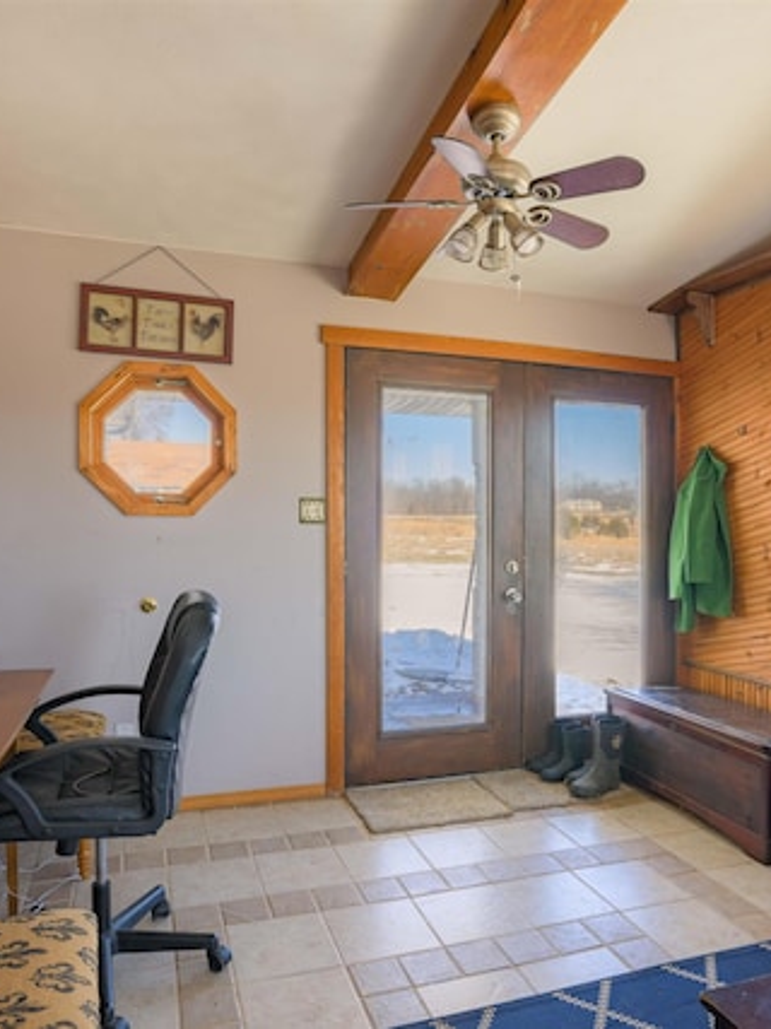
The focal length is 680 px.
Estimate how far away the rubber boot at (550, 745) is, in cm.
347.7
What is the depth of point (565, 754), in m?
3.408
